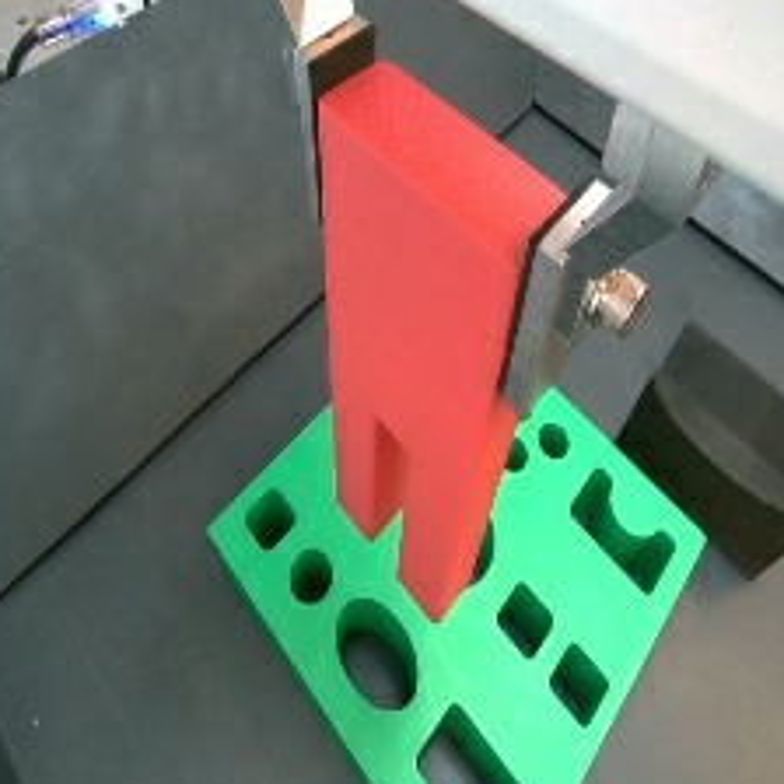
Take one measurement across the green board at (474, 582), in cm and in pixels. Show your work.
True size ≈ 22.8 cm
Endpoints: (336, 726), (608, 444)
Size in pixels = sqrt((608 - 336)^2 + (726 - 444)^2) = 392 px
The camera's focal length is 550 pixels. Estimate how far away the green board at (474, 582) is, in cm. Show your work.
Distance from the camera = focal length * true size / size in pixels = 550 * 22.8 / 392 = 32.0 cm
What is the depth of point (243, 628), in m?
0.367
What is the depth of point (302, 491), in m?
0.358
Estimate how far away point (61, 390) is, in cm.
37.4
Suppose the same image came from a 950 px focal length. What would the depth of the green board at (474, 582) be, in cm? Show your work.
Distance from the camera = focal length * true size / size in pixels = 950 * 22.8 / 392 = 55.3 cm
